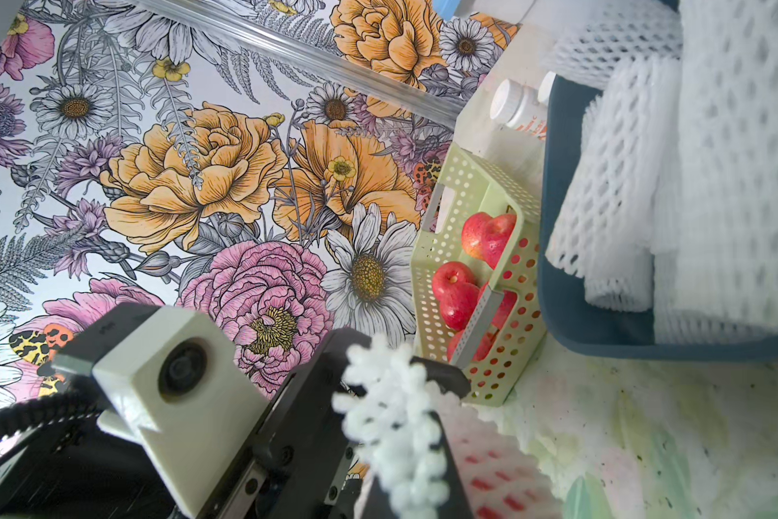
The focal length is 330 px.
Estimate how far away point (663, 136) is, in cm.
14.9
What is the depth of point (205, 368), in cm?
13.6
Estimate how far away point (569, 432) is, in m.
0.26
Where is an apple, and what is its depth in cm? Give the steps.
Location: (452, 274)
Edges: (432, 287), (469, 268)
Apparent span = sqrt((469 - 432)**2 + (287 - 268)**2) = 42 px
Physical span ~ 5.8 cm
Depth = focal length * physical span / apparent span = 330 * 5.8 / 42 = 45.6 cm
